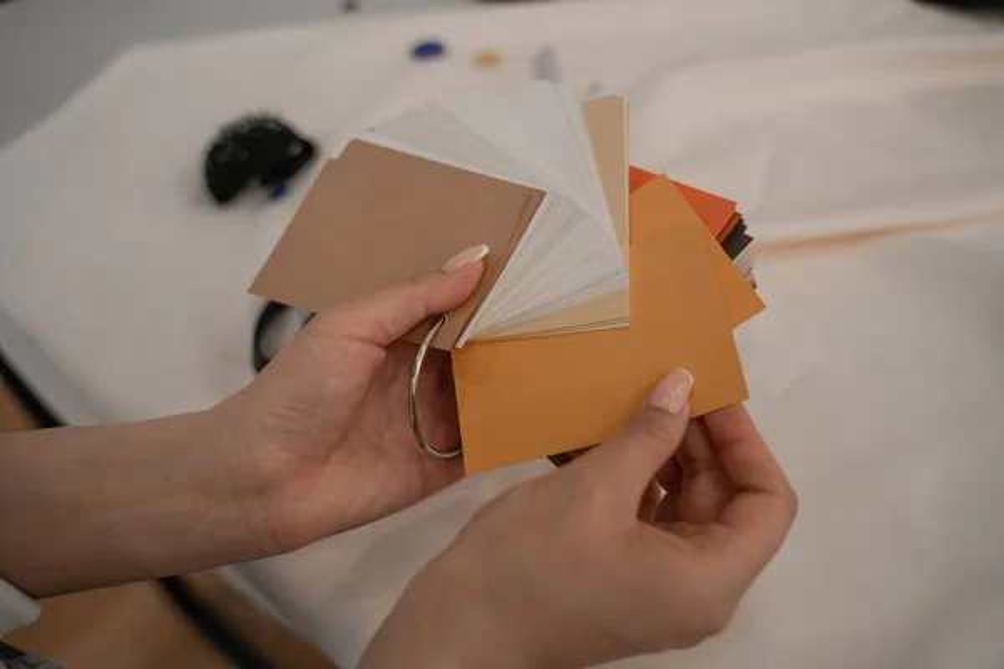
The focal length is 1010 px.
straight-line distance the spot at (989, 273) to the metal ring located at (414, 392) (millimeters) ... 215
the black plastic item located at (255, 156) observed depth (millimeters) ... 431
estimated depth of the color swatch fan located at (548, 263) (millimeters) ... 308
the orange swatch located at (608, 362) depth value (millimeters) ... 297
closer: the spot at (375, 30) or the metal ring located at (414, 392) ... metal ring located at (414, 392)
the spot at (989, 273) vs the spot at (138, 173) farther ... spot at (138, 173)
